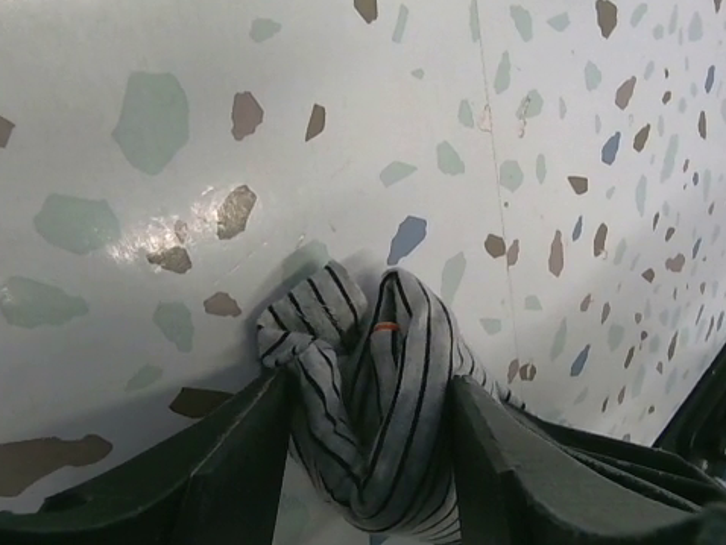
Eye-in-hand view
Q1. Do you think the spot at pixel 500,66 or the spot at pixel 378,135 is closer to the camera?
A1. The spot at pixel 378,135

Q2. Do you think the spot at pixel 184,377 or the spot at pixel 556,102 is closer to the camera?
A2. The spot at pixel 184,377

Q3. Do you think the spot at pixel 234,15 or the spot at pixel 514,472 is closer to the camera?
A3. The spot at pixel 514,472

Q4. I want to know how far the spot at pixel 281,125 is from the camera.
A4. Approx. 14.8 centimetres

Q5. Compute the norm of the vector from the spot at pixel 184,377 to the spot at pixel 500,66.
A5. Approx. 14.3 centimetres

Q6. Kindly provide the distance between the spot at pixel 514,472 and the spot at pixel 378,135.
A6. Approx. 11.2 centimetres

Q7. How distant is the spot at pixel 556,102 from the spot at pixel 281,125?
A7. Approx. 12.8 centimetres

